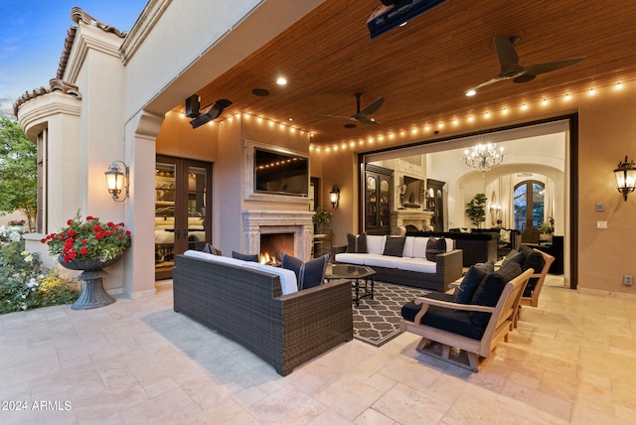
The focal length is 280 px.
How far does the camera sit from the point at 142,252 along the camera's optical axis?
14.6ft

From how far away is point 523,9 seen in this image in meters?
2.81

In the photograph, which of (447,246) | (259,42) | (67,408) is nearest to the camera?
(67,408)

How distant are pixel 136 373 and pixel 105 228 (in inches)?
111

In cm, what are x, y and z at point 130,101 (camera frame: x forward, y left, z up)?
(448, 299, 177)

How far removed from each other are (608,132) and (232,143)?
6695mm

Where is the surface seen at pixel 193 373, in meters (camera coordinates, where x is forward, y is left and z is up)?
(2.27, 1.01, -1.30)

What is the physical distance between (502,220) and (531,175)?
236cm

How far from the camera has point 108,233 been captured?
4.14m

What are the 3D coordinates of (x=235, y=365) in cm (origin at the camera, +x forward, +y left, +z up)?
(239, 71, -131)

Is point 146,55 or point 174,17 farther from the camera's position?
point 146,55

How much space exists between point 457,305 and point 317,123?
5047 millimetres

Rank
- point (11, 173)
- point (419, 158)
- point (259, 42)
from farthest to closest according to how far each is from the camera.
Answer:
point (419, 158)
point (11, 173)
point (259, 42)

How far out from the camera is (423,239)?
5492mm

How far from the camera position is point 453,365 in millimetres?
2398

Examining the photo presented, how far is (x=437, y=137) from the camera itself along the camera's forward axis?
6648 mm

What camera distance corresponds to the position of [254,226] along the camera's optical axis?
568 centimetres

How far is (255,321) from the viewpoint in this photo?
8.16ft

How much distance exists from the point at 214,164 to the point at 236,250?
2.04 meters

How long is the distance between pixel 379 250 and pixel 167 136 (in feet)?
16.0

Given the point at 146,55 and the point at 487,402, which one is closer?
the point at 487,402

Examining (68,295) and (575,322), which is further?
(68,295)

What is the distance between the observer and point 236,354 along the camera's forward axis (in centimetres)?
259
